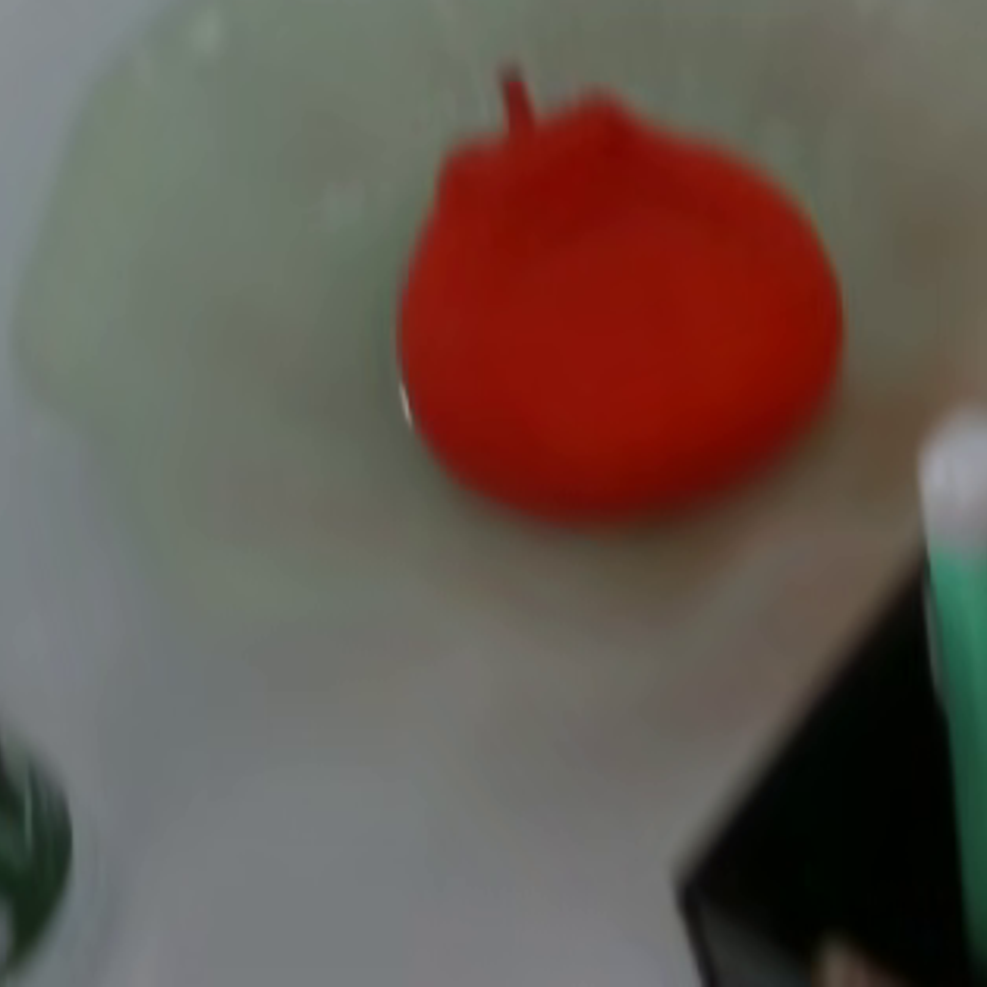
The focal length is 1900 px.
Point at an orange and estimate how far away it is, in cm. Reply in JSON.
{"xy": [620, 315], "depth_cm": 33.9}
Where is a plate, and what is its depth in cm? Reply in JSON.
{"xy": [190, 199], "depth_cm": 41.6}
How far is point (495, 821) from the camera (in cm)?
34.7
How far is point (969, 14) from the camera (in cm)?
43.2
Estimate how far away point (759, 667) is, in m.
0.356
